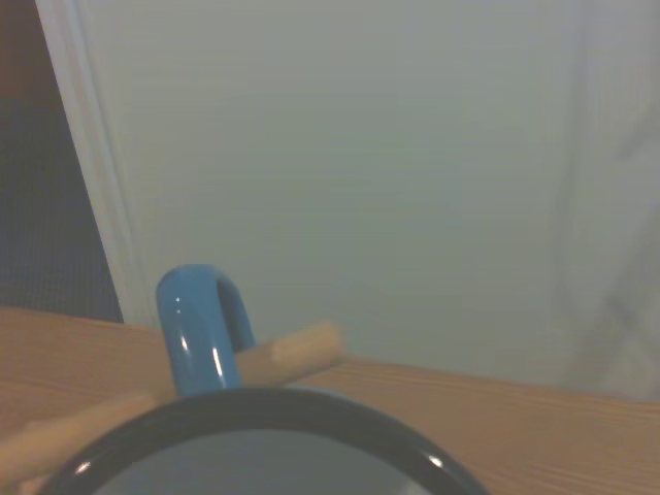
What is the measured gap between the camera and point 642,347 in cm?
70.0

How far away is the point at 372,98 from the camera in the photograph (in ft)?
2.047

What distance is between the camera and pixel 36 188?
2163 mm

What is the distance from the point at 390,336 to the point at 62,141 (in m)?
2.086

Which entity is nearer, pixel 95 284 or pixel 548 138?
pixel 548 138

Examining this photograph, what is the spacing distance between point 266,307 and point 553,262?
34.9cm

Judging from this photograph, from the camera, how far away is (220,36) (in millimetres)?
629

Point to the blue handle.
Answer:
[196,331]

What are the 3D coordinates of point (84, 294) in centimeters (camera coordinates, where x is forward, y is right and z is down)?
(163.2, -62.3, 11.2)

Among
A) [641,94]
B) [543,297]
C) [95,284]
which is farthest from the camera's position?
[95,284]

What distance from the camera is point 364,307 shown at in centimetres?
76.7

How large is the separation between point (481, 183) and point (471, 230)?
5.7 centimetres

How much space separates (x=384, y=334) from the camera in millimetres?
782

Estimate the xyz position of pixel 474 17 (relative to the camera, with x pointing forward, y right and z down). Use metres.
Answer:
(0.563, 0.129, -0.206)

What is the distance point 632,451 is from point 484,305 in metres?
0.362

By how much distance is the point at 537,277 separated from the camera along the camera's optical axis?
687 mm

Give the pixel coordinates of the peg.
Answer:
(294, 350)

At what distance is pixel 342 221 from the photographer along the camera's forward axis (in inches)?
27.93

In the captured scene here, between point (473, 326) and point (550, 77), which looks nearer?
point (550, 77)
